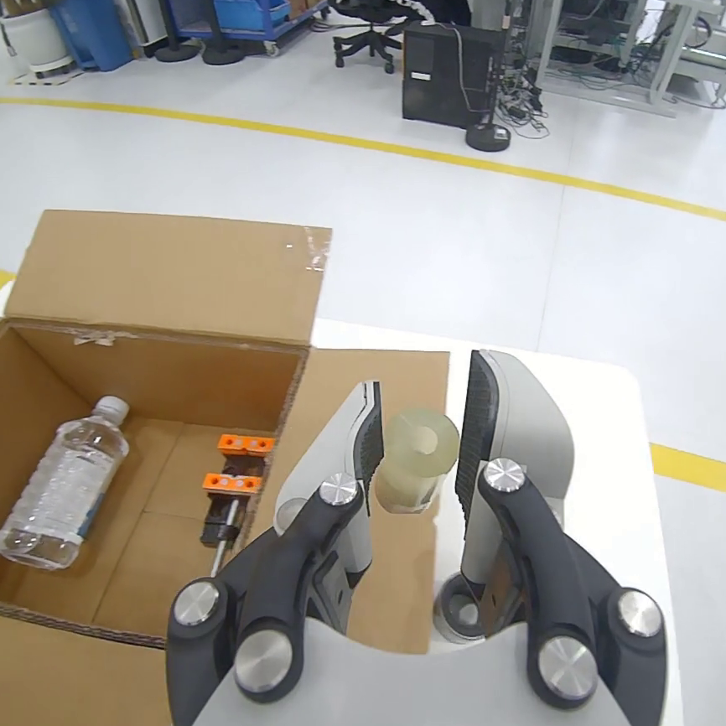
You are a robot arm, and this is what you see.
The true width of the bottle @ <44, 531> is 2.7 inches.
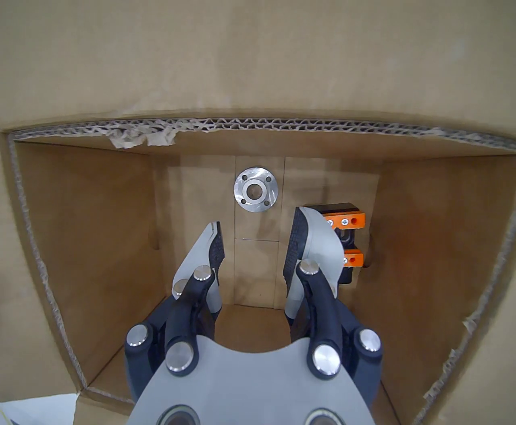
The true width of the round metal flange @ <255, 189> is 2.2 inches.
